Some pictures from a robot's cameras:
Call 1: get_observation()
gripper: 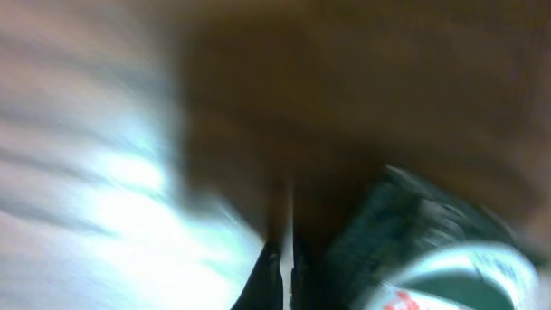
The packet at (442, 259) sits 87 millimetres from the camera.
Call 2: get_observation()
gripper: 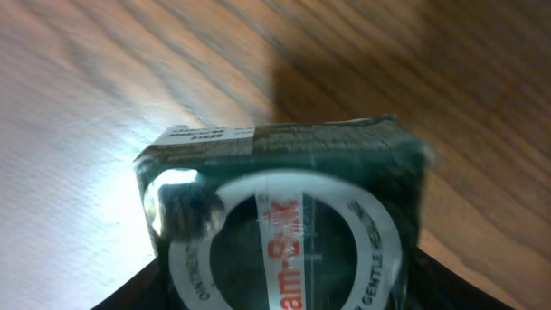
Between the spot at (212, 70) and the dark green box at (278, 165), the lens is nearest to the dark green box at (278, 165).
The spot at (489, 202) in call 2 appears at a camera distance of 150 millimetres.
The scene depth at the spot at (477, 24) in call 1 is 76 millimetres.
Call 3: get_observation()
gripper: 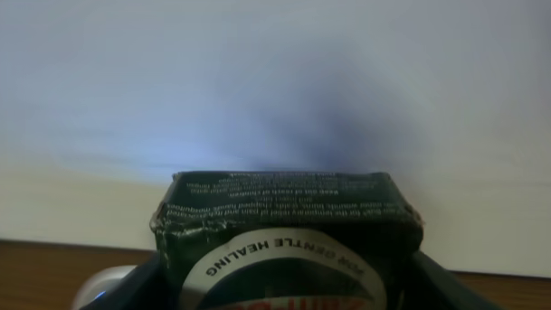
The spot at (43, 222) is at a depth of 230 millimetres.
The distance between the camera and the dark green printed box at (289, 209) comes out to 68 millimetres.
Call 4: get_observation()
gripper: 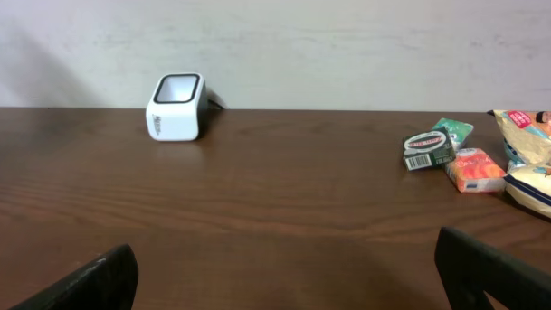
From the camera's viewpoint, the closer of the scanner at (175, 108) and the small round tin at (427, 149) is the small round tin.
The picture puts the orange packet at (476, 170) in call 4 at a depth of 366 millimetres.
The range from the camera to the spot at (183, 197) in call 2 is 67 millimetres.
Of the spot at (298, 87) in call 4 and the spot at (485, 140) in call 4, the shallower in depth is the spot at (485, 140) in call 4.
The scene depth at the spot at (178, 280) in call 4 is 279 millimetres.
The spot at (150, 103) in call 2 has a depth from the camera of 135 millimetres.
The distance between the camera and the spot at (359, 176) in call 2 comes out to 66 millimetres.
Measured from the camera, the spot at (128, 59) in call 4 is 601 millimetres away.
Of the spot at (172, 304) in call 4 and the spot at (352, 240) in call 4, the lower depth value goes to the spot at (172, 304) in call 4.
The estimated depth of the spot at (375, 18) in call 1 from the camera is 73 millimetres.
